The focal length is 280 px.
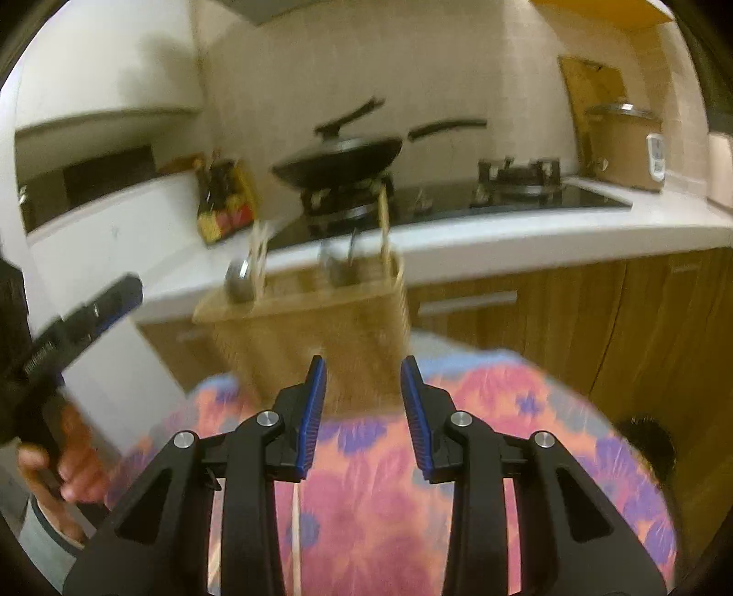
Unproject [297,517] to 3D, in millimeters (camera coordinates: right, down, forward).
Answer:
(-58, 185, 180)

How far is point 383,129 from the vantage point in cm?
76.9

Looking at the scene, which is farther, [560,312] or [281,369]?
[560,312]

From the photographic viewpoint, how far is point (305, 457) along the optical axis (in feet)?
0.227

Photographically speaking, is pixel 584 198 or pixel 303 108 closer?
pixel 584 198

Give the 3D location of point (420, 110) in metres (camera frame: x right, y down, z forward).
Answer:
(0.170, -0.582, 0.722)

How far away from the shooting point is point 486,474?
5.5cm

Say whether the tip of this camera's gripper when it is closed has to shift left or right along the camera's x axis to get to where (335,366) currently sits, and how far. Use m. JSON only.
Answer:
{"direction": "left", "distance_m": 0.026}

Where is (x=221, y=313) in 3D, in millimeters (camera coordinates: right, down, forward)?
(-118, 13, 210)

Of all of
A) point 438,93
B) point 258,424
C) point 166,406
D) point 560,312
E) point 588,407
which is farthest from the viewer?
point 438,93

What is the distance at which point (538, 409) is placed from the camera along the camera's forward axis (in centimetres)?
21.7

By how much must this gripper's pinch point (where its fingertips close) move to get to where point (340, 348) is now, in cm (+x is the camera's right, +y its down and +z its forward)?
(-2.1, 0.3, 9.0)

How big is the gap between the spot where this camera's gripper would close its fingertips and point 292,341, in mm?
107

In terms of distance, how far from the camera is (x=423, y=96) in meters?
0.695

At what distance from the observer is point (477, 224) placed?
0.365 metres

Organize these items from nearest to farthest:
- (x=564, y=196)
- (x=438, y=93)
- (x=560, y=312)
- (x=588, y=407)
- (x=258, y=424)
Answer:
(x=258, y=424) → (x=588, y=407) → (x=560, y=312) → (x=564, y=196) → (x=438, y=93)

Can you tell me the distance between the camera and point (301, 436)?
0.245 feet

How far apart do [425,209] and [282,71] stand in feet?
2.492

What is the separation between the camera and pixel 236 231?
80.6 centimetres

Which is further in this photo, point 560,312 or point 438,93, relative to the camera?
point 438,93

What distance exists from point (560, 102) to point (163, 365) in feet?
4.734

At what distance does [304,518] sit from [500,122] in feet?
3.373

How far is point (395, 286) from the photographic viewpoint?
0.625 ft

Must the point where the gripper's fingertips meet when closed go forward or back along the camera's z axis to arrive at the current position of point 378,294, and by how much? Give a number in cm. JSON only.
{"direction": "forward", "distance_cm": 6.2}

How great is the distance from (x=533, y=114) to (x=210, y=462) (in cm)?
106.0

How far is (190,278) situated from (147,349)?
252 mm

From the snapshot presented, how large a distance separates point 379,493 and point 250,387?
6.52 inches
